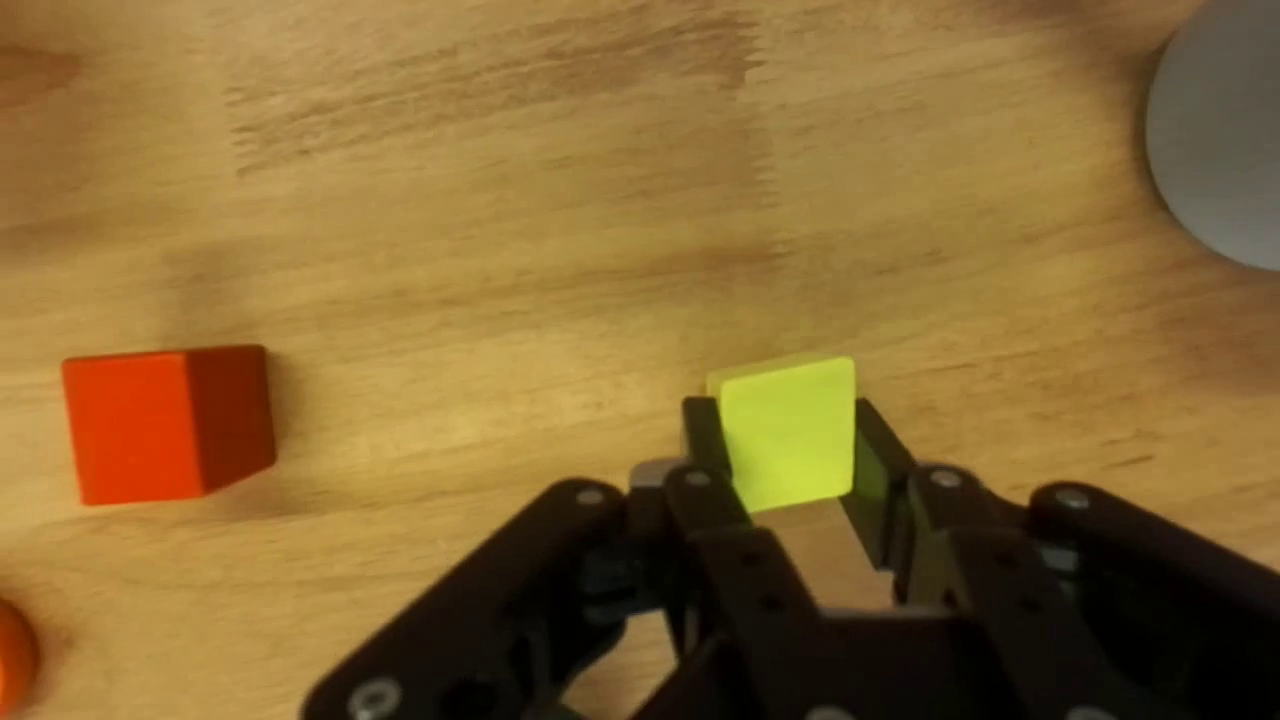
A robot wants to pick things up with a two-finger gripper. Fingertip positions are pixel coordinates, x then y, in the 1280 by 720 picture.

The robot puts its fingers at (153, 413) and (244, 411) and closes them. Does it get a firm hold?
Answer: No

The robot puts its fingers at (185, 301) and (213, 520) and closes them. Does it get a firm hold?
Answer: Yes

